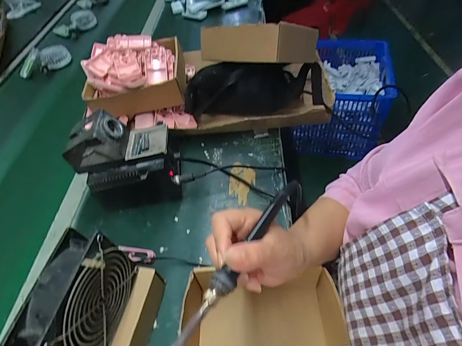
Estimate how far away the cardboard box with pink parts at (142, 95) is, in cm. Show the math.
Opposite edges: (82, 92), (185, 68)
Actual span ≈ 24.9 cm
Apparent span = √((185 − 82)² + (92 − 68)²) = 106 px
Focal length ≈ 280 px
Distance = focal length × actual span ÷ apparent span = 280 × 24.9 ÷ 106 = 65.8 cm
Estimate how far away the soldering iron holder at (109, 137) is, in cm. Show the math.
Opposite edges: (62, 154), (167, 128)
Actual span ≈ 18.2 cm
Apparent span = √((167 − 62)² + (154 − 128)²) = 108 px
Distance = focal length × actual span ÷ apparent span = 280 × 18.2 ÷ 108 = 47.2 cm
